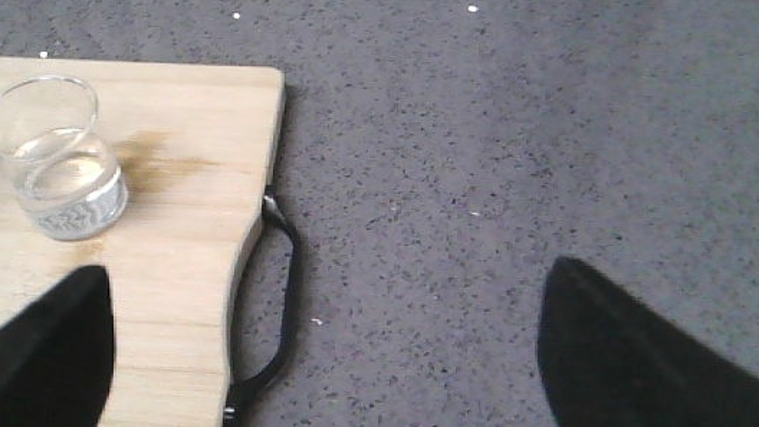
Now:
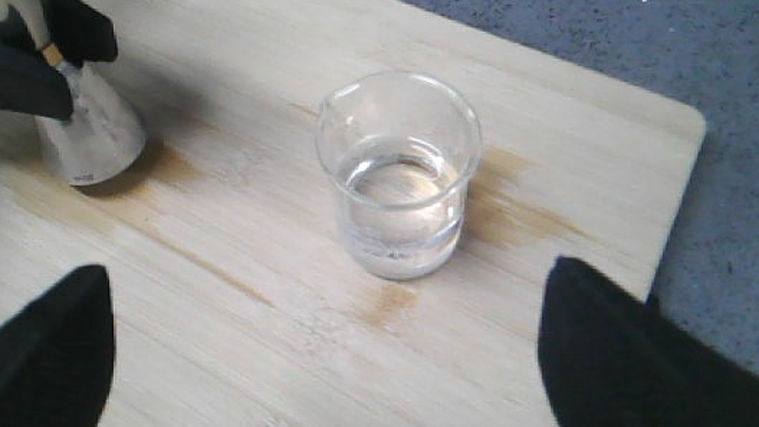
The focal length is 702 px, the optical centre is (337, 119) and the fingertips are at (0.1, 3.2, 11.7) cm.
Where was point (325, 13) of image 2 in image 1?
out of view
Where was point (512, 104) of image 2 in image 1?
[150, 100]
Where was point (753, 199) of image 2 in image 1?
[329, 114]
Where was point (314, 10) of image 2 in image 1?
out of view
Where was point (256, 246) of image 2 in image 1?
out of view
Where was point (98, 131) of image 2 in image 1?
out of view
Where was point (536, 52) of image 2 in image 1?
[159, 64]
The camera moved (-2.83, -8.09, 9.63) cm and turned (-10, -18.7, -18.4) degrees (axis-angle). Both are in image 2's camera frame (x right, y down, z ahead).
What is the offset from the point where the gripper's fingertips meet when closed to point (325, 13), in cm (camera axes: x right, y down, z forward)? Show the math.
Same point in image 1: out of view, so can't triangulate
Estimated depth ≈ 31.9 cm
Right of the camera = (x - centre x) · depth / focal length = (325 - 337) · 31.9 / 702 = -0.5 cm
Down from the camera = (y - centre y) · depth / focal length = (13 - 119) · 31.9 / 702 = -4.8 cm
From the fingertips = (right, down, depth) - fingertips = (-0.5, -4.8, 31.9) - (0.1, 3.2, 11.7) = (-0.6, -8.0, 20.2) cm
If I closed now, would that point be between the fingertips? no
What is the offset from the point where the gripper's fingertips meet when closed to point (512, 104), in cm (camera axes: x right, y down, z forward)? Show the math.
Same point in image 1: (150, 100)
Lens distortion: small
Without the rotation = (150, 100) rotated by (10, 18.7, 18.4) degrees = (414, -43)
Disparity in y = -43 - 104 = -147 px
Pixels from centre = -43 - 119 = -162 px
Depth = (focal length · move down - pixels from centre · move ahead) / disparity = (702 · (-8.09) - (-162) · 9.63) / (-147) = (-5679.18 - (-1560.06)) / (-147) = -4119.12 / (-147) = 28.0 cm
Right of the camera = (x - centre x) · depth / focal length = (512 - 337) · 28.0 / 702 = 7.0 cm
Down from the camera = (y - centre y) · depth / focal length = (104 - 119) · 28.0 / 702 = -0.6 cm
From the fingertips = (right, down, depth) - fingertips = (7.0, -0.6, 28.0) - (0.1, 3.2, 11.7) = (6.9, -3.8, 16.3) cm
If I closed now, would that point be between the fingertips? no
